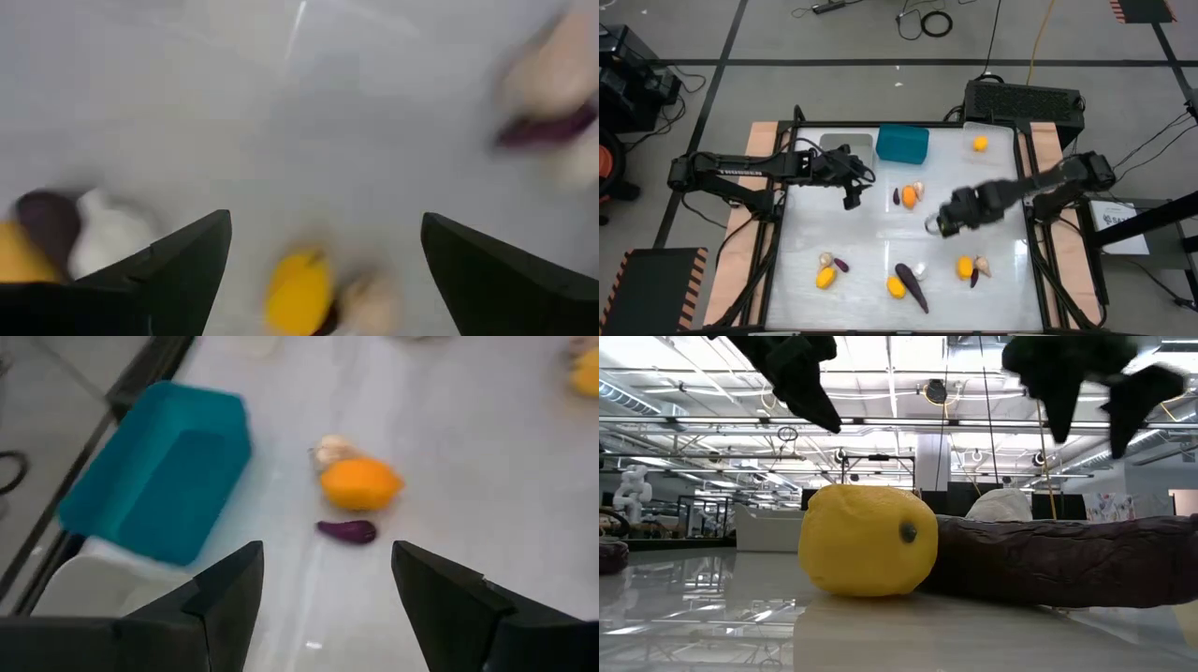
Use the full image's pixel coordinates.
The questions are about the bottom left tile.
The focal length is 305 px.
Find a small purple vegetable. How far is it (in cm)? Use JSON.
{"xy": [347, 530], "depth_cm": 28.6}
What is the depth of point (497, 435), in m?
0.320
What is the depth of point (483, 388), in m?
0.351
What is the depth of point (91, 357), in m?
1.987
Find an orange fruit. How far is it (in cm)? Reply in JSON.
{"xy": [361, 484], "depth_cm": 27.3}
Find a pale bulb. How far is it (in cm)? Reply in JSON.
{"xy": [330, 450], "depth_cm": 30.3}
